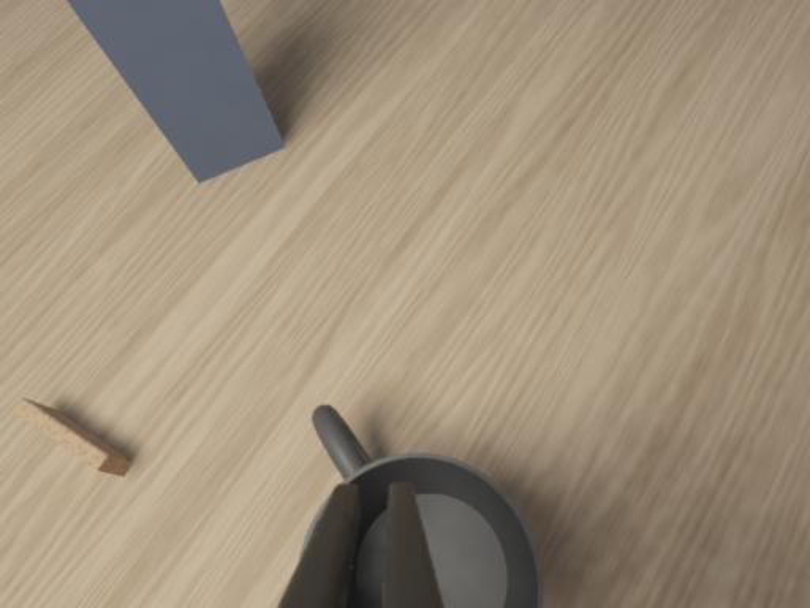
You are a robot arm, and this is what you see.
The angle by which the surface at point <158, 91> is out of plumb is 0°.
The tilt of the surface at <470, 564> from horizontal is 0°.
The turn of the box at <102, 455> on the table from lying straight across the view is 29°.
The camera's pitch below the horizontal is 65°.
